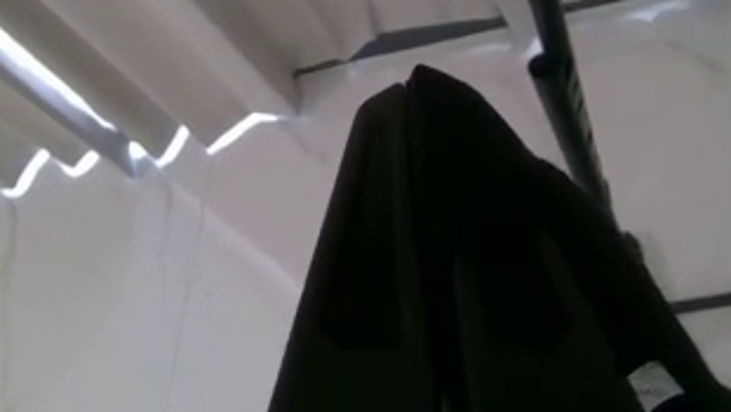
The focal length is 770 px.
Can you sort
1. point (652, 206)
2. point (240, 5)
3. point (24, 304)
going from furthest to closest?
point (24, 304) → point (240, 5) → point (652, 206)

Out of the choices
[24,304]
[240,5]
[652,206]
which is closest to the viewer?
[652,206]

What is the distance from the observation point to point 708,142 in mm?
1273

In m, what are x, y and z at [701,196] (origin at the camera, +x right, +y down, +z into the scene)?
(0.534, -0.017, 1.236)

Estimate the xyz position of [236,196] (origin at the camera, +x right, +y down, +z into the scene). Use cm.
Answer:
(-26.8, -2.2, 158.7)

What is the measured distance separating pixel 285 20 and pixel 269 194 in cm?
35.6

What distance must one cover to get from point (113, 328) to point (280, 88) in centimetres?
58.8

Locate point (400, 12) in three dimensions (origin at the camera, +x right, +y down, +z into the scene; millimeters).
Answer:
(73, -402, 1572)

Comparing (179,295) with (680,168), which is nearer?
(680,168)

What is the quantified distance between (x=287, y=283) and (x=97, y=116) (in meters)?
0.573

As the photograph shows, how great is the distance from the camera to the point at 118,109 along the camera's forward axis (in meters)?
1.561

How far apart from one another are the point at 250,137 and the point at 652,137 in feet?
2.656

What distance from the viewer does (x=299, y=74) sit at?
1.667m

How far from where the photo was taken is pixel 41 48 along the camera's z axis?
1.366 meters

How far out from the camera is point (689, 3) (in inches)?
55.18

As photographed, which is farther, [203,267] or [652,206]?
[203,267]

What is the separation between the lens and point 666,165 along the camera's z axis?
1.282m

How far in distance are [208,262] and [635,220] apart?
805 mm

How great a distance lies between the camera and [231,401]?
4.518 feet

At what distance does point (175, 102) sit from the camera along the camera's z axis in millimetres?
1554

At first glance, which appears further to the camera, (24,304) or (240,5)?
(24,304)

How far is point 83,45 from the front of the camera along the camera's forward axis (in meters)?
1.417

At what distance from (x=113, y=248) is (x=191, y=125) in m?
0.310
